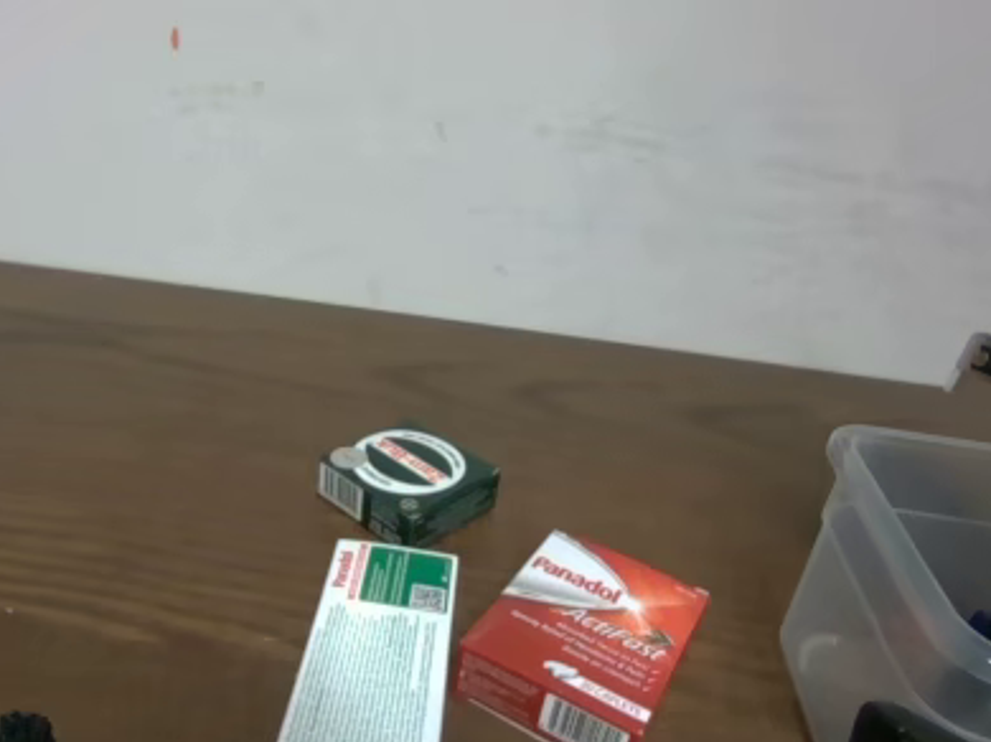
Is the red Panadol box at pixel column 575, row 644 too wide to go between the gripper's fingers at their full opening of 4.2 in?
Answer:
Nope.
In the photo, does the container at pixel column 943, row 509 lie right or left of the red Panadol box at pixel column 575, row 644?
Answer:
Right.
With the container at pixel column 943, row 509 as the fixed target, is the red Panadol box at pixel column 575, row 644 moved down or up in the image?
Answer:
Up.
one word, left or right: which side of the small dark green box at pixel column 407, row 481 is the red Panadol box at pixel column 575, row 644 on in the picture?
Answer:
Right.
